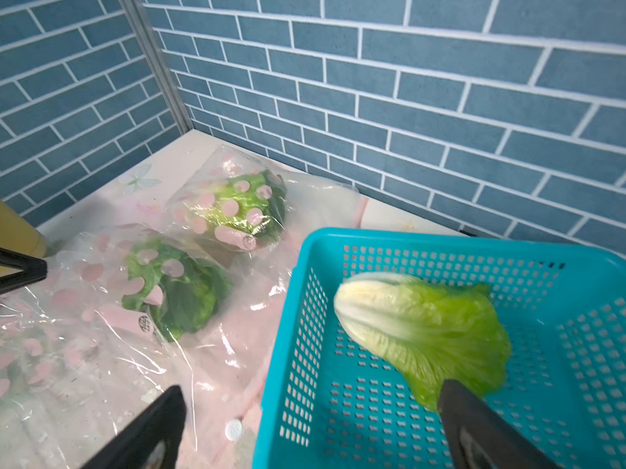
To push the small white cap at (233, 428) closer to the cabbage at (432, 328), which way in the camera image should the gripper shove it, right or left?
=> right
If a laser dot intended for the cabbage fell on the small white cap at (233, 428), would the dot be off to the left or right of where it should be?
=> left
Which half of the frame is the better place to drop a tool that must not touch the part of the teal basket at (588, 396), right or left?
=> left
